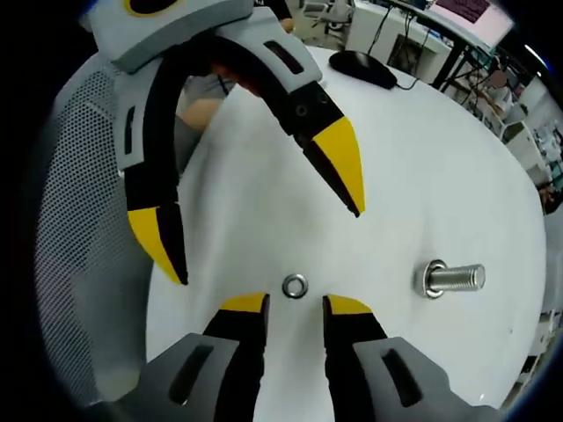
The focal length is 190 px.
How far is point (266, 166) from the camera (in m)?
0.160
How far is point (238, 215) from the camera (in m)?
0.147
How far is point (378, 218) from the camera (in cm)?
14.7
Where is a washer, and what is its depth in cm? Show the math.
Location: (295, 286)
Edge pixels: (285, 296), (304, 277)
Size in the image = √((304 − 285)² + (296 − 277)²) = 27 px
Actual size ≈ 2.0 cm
Depth = focal length × actual size / size in the image = 190 × 2.0 / 27 = 14.1 cm
